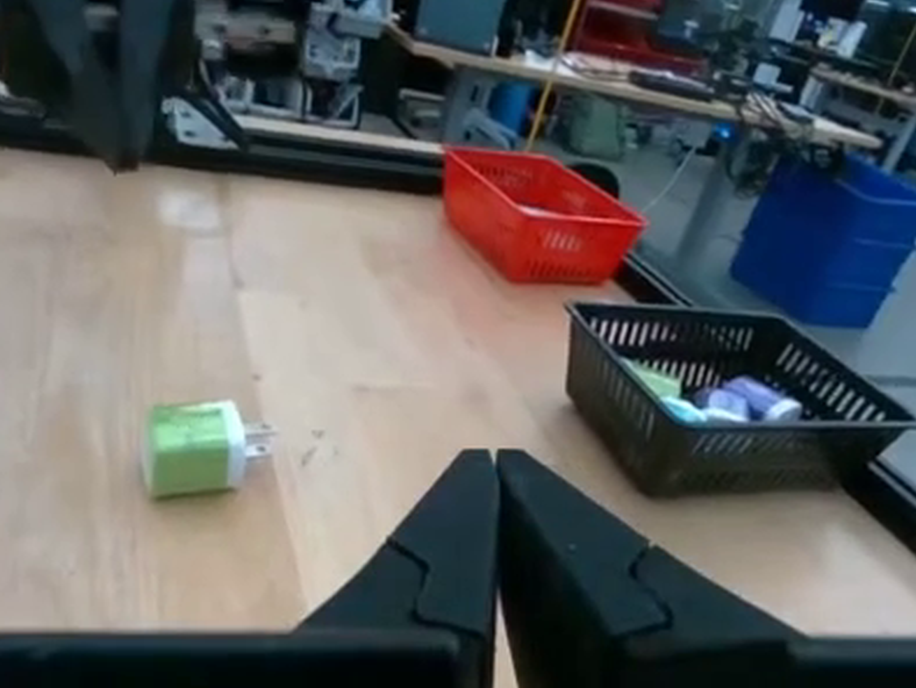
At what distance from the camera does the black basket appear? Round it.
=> 44 cm.
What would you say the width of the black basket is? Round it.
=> 17 cm.
